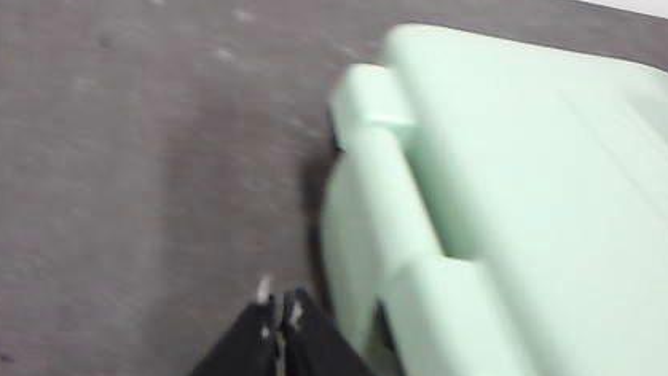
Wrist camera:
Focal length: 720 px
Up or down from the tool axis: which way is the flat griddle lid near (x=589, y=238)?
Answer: Down
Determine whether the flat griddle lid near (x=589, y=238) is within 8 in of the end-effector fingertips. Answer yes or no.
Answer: Yes
